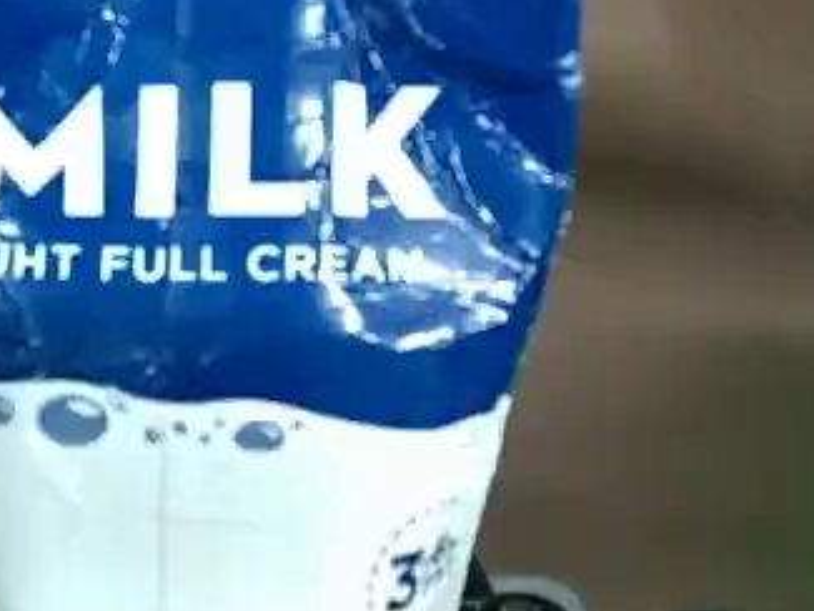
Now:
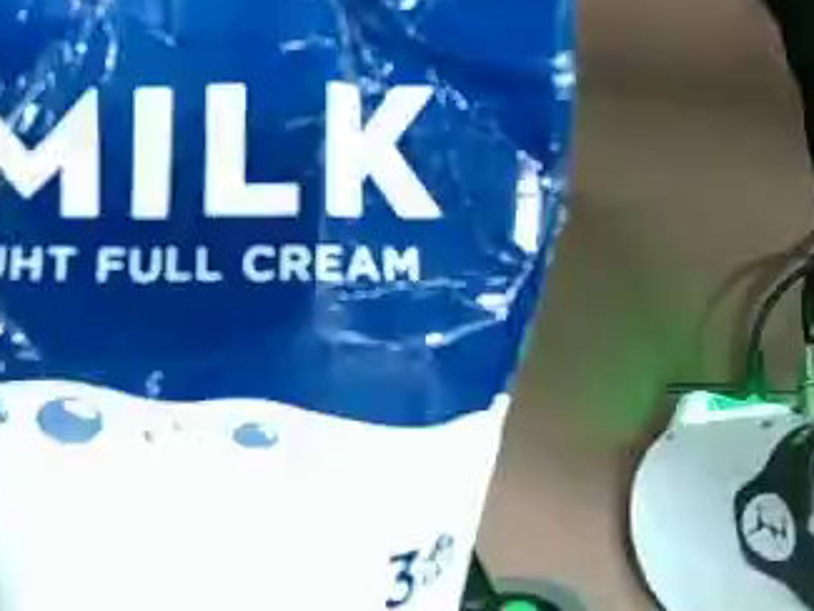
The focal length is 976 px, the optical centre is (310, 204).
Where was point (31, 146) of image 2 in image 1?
moved
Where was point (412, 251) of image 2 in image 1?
moved
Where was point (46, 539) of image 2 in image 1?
moved
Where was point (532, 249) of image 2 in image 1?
moved
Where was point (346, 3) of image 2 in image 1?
moved
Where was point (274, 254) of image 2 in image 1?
moved
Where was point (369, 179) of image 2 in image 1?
moved
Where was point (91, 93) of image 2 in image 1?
moved
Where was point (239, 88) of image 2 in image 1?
moved
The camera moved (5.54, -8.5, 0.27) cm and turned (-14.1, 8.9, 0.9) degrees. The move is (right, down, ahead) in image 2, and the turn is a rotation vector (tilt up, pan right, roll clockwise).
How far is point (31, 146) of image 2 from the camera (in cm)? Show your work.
In image 1: it moved, so can't triangulate
Estimated depth ≈ 7.5 cm
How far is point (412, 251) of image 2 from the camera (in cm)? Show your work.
In image 1: it moved, so can't triangulate
Estimated depth ≈ 7.6 cm
